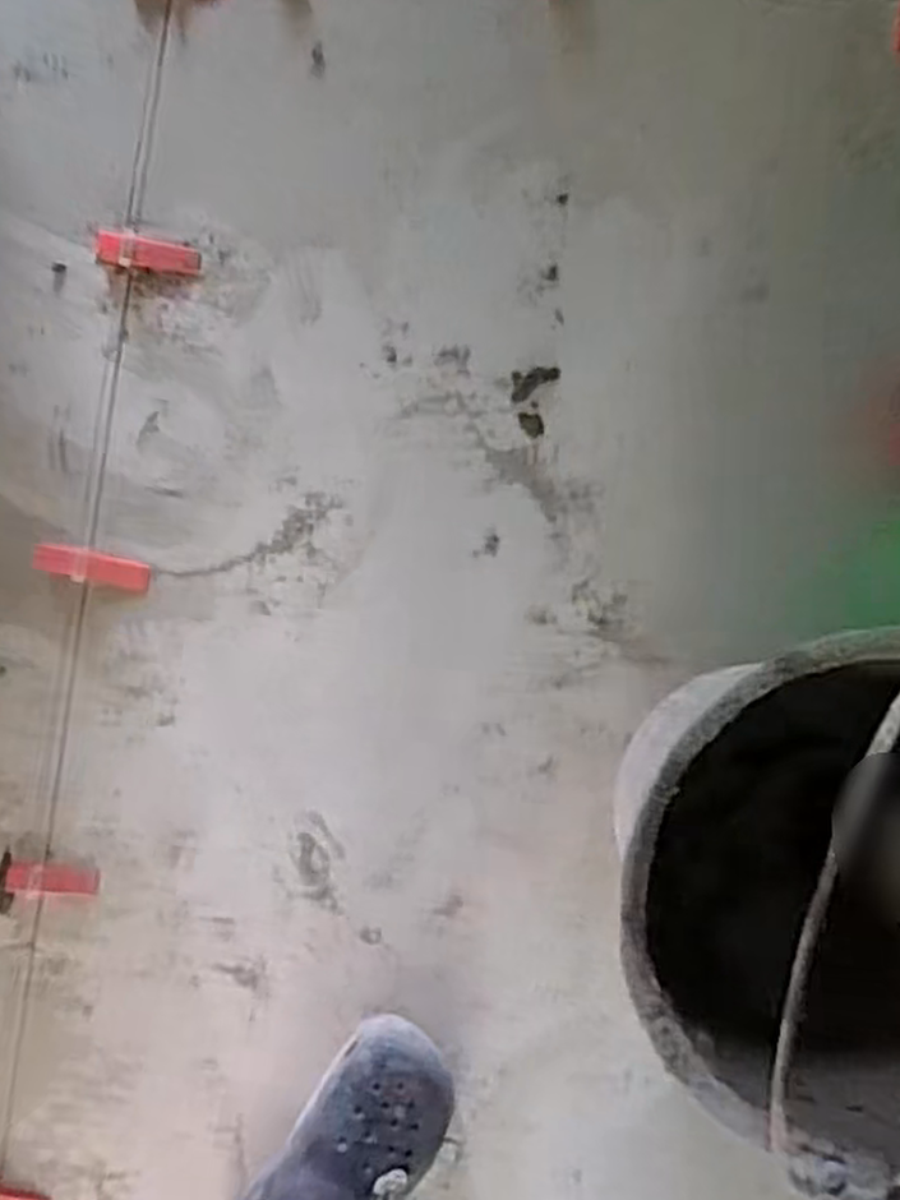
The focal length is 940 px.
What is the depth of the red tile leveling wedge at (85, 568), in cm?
78.0
